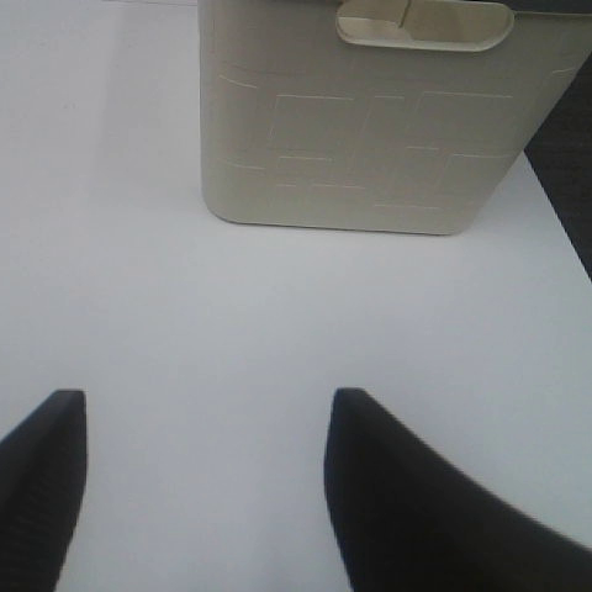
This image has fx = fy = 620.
Q: Could you work out how far sideways the hand must move to line up with the beige bin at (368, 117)? Reply in plain English.
A: Relative to the jaws, the side-to-side position of the beige bin is 99 mm right.
Q: Homework: in the wrist camera image, how far above or below the gripper axis is the beige bin? Reply in plain English.
A: The up/down offset of the beige bin from the tool axis, in the gripper frame, is 29 mm up.
Q: How far must you still advance to be level with the beige bin? Reply in plain English.
A: Measured along the approach axis, the fingertips are short of the beige bin by 266 mm.
